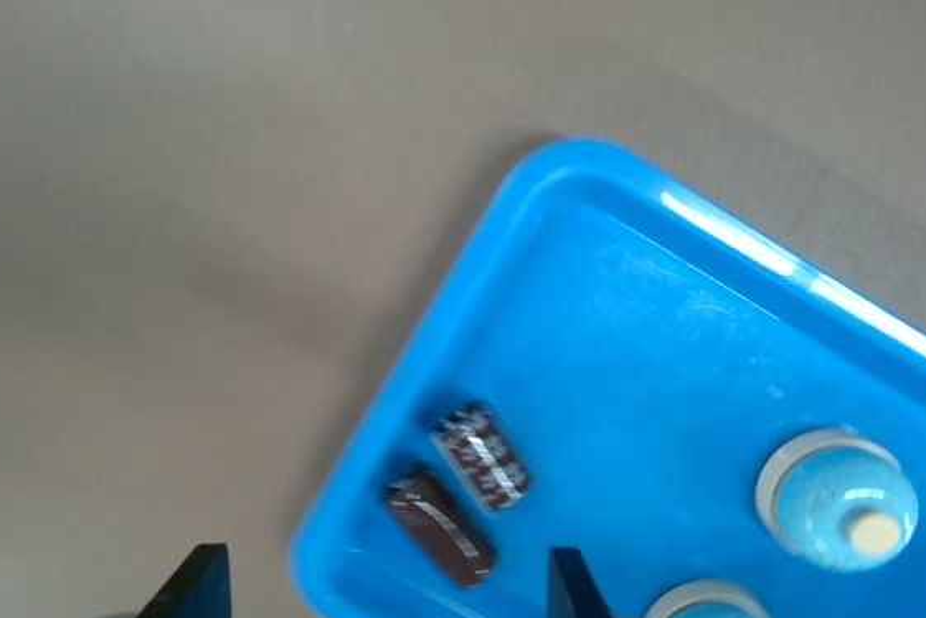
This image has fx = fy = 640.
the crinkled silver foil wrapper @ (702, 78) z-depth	not in this picture
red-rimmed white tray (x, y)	not in view
the patterned capacitor @ (486, 451) lateral offset from the fingertips	right: 4 cm
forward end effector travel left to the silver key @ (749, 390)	not in view
finger-to-dark brown capacitor @ (443, 524) gap	15 cm
